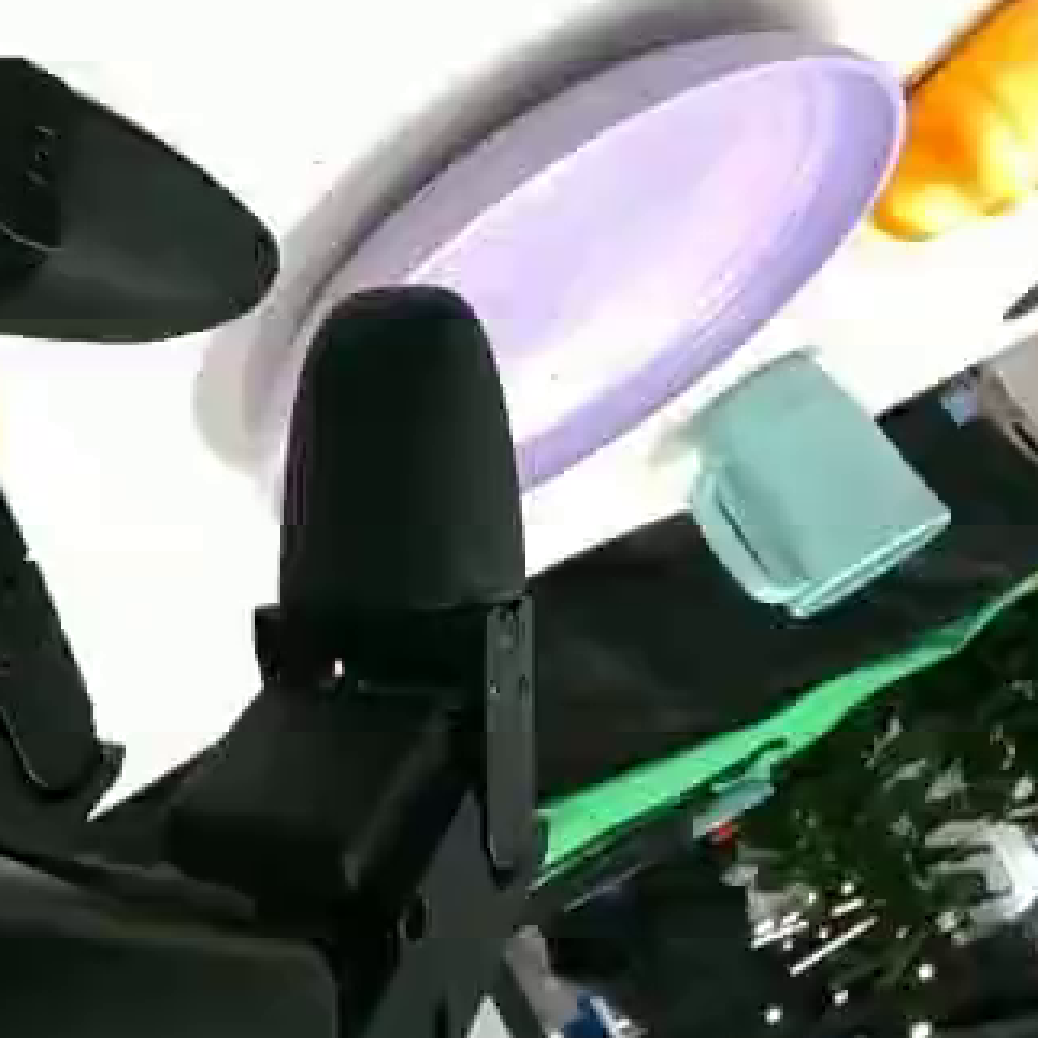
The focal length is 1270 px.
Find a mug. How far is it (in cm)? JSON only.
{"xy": [813, 488], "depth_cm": 53.3}
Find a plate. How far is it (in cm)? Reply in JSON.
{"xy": [649, 211], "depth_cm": 34.2}
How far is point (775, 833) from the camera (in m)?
4.16
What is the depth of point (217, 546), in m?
0.40
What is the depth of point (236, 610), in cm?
46.5
